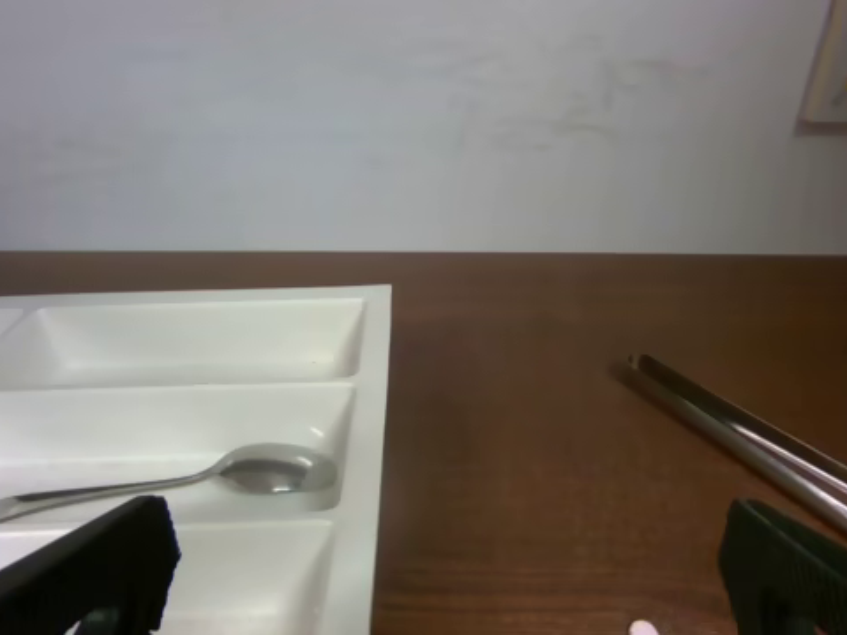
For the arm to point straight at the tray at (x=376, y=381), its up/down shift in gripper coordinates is 0.103 m down.
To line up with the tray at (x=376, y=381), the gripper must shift left.
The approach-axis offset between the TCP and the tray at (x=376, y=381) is 0.217 m.
